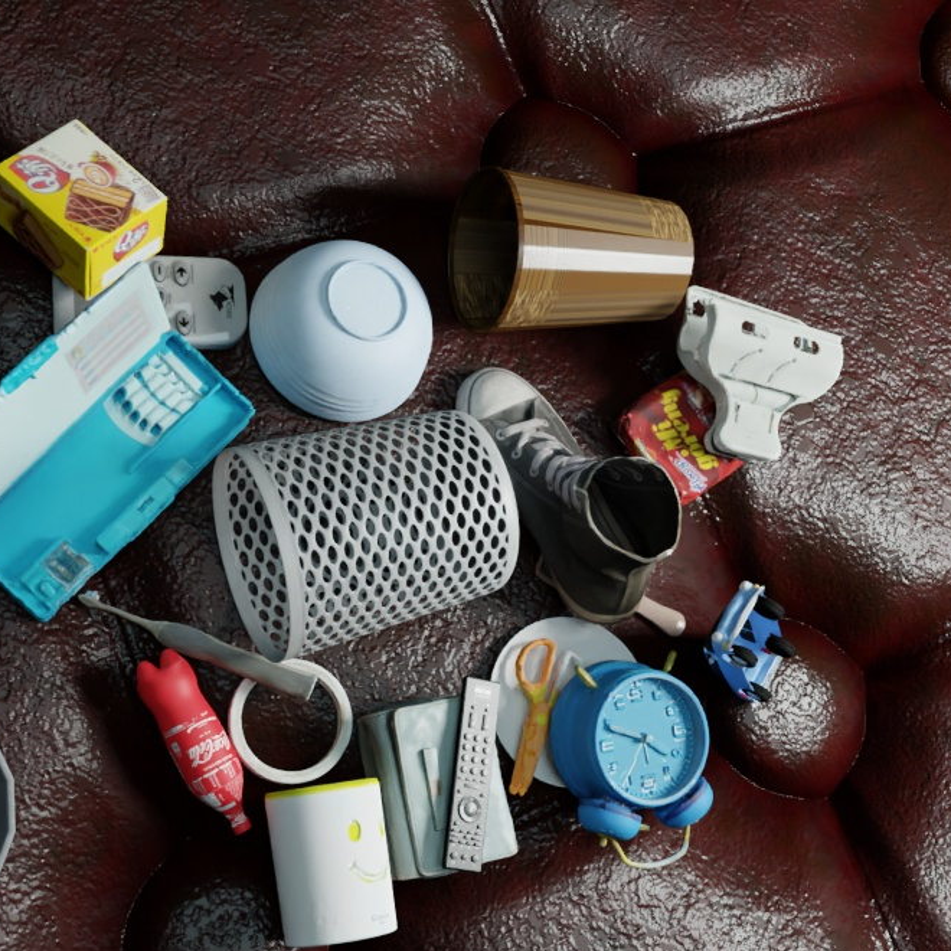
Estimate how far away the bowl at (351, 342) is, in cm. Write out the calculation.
Edges: (248, 331), (432, 331)
Physical size parallel to the image plane ≈ 14.5 cm
Size in pixels = 432 − 248 = 184 px
Focal length ≈ 1320 px
Depth = focal length × physical size ÷ size in pixels = 1320 × 14.5 ÷ 184 = 104.0 cm
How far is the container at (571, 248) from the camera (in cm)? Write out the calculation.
Edges: (447, 251), (694, 251)
Physical size parallel to the image plane ≈ 20.3 cm
Size in pixels = 694 − 447 = 247 px
Depth = focal length × physical size ÷ size in pixels = 1320 × 20.3 ÷ 247 = 108.5 cm
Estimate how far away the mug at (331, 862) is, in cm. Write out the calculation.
Edges: (319, 785), (342, 944)
Physical size parallel to the image plane ≈ 11.4 cm
Size in pixels = √((342 − 319)² + (944 − 785)²) = 161 px
Depth = focal length × physical size ÷ size in pixels = 1320 × 11.4 ÷ 161 = 93.5 cm
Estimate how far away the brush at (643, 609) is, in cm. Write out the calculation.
Edges: (535, 572), (687, 625)
Physical size parallel to the image plane ≈ 13.1 cm
Size in pixels = √((687 − 535)² + (625 − 572)²) = 161 px
Depth = focal length × physical size ÷ size in pixels = 1320 × 13.1 ÷ 161 = 107.4 cm
